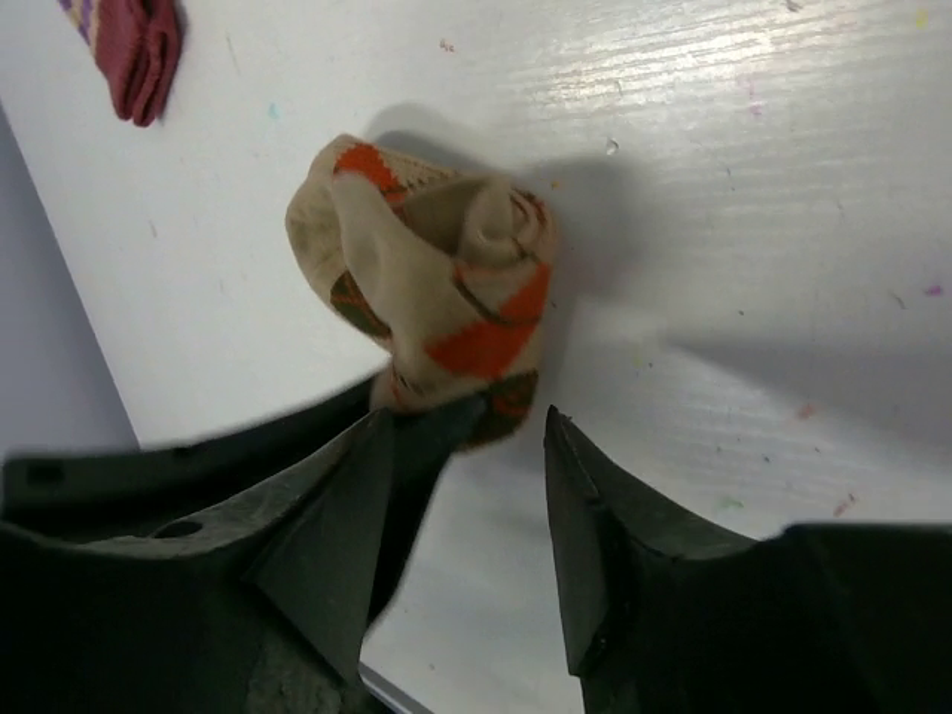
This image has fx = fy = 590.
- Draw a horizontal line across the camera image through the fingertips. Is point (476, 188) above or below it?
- Above
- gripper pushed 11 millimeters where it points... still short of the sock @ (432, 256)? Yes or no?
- Yes
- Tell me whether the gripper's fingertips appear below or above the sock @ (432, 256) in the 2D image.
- Below
